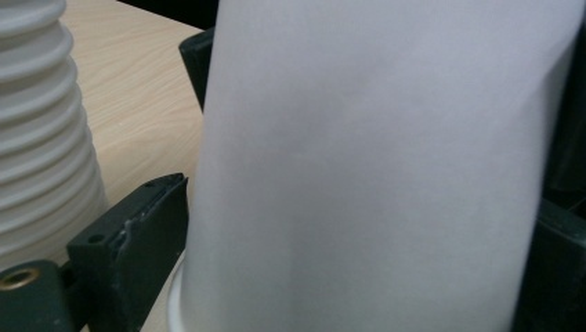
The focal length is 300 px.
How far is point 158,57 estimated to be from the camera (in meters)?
0.387

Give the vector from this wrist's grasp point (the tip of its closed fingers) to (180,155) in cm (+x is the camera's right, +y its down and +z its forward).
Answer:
(-10.4, -1.6, 13.8)

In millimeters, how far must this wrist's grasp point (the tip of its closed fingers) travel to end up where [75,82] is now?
112

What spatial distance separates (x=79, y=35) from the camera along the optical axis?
1.259ft

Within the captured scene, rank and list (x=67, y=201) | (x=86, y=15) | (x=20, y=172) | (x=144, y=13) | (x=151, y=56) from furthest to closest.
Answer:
(x=144, y=13), (x=86, y=15), (x=151, y=56), (x=67, y=201), (x=20, y=172)

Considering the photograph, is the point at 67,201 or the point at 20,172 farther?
the point at 67,201

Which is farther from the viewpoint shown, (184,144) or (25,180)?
(184,144)

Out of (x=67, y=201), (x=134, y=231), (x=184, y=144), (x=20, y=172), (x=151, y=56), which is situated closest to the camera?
(x=134, y=231)

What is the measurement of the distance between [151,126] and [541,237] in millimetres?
282

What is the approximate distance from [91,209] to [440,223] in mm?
170

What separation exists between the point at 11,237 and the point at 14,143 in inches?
1.76

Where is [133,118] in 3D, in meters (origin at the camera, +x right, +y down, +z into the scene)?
(-0.147, -0.044, 0.275)

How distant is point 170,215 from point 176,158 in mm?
184

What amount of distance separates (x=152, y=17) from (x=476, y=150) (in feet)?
1.887

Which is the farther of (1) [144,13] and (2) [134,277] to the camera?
(1) [144,13]

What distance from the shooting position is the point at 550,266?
59mm

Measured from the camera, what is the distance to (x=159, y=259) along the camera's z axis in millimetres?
72

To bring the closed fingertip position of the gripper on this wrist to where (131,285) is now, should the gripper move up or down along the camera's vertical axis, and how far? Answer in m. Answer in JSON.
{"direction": "down", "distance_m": 0.018}

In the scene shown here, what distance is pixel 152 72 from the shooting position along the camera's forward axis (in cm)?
35.2

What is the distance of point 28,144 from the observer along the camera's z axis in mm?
110

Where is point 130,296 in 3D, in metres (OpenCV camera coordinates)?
(-0.035, 0.028, 0.065)

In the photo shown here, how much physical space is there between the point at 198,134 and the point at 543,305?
26.5 cm

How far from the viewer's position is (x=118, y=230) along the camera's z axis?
0.062m

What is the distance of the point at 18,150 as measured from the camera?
11.0 cm

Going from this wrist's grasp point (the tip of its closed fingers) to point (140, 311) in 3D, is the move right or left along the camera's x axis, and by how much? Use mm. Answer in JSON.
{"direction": "left", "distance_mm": 45}

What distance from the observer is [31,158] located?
0.377 ft

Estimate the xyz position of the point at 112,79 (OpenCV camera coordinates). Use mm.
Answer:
(-194, -93, 320)
